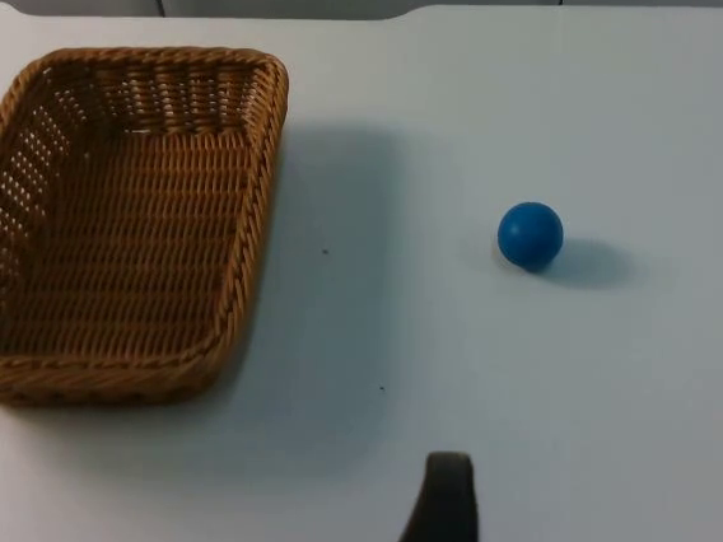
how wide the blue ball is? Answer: For the blue ball, the width is 42 mm.
